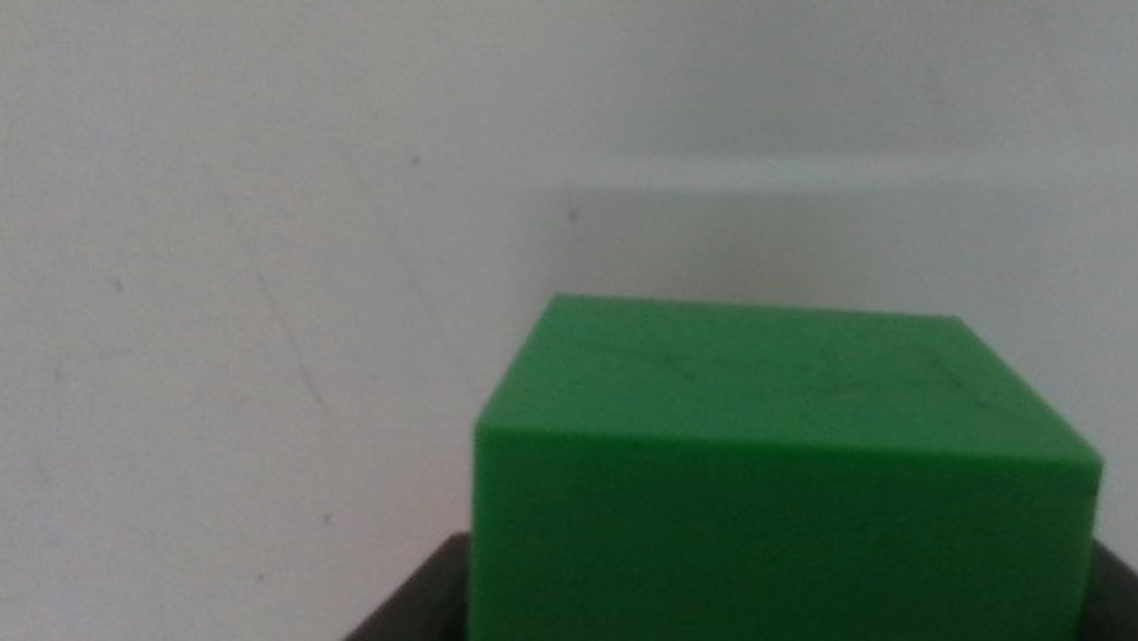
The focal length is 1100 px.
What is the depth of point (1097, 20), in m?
0.204
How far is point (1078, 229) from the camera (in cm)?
20.7
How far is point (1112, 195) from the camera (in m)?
0.207
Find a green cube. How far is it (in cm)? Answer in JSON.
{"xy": [784, 486], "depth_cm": 9.5}
